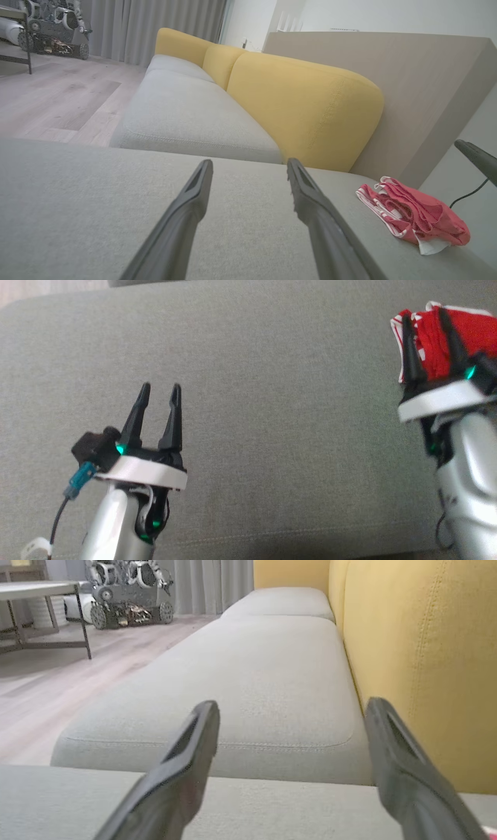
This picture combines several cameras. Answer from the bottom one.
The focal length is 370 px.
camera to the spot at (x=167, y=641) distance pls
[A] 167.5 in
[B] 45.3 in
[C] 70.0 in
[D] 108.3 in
[D] 108.3 in
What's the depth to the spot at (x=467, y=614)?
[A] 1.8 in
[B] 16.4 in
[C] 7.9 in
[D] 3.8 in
[B] 16.4 in
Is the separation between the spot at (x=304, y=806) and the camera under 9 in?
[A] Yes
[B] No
[B] No
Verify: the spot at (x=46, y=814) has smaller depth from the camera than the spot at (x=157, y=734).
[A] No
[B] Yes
[B] Yes
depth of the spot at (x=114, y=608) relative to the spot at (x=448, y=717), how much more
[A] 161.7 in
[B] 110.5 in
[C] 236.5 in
[B] 110.5 in
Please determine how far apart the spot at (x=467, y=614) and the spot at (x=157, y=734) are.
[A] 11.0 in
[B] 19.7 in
[B] 19.7 in
